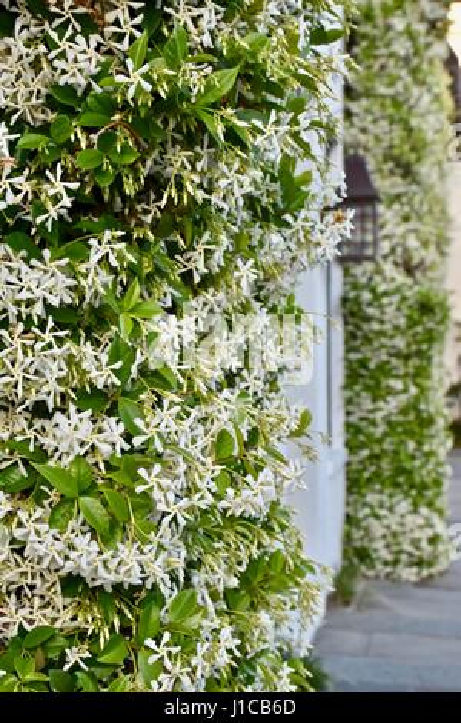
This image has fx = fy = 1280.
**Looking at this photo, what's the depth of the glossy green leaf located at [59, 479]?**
Approx. 4 ft.

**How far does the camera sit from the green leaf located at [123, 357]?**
Approx. 4 ft.

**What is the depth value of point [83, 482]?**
Approx. 4 ft.

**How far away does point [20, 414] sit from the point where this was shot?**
Approx. 4 ft.

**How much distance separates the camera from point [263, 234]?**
Approx. 5 ft.

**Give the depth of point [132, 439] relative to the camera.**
Approx. 4 ft.

